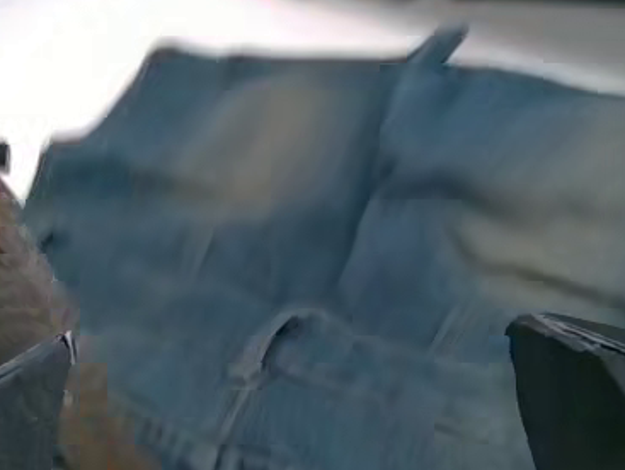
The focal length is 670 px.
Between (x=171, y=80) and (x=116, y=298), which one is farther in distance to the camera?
(x=171, y=80)

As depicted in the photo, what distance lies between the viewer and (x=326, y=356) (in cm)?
30.7

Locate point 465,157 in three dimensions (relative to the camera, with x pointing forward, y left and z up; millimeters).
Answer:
(387, -86, 43)

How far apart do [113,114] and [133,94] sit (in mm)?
25

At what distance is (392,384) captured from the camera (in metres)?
0.29

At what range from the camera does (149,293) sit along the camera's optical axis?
0.35 m

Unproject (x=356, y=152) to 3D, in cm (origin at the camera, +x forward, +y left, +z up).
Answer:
(41.0, -2.6, 4.9)

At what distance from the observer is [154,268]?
0.36 meters

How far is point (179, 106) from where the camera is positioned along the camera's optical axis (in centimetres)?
47.0

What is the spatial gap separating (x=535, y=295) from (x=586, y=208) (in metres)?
0.06

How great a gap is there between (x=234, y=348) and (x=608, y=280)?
180mm

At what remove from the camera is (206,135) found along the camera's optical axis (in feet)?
1.46

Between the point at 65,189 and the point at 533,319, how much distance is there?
1.241 feet

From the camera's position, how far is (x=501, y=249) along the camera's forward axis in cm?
34.0

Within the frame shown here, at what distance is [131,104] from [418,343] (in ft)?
0.94

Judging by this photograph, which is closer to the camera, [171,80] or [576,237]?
[576,237]

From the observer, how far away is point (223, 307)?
33.6 centimetres

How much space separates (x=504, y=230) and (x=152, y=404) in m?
0.19

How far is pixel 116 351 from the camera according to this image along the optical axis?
1.053 ft

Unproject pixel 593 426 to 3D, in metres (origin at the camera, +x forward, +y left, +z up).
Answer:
(0.079, -0.033, -0.022)
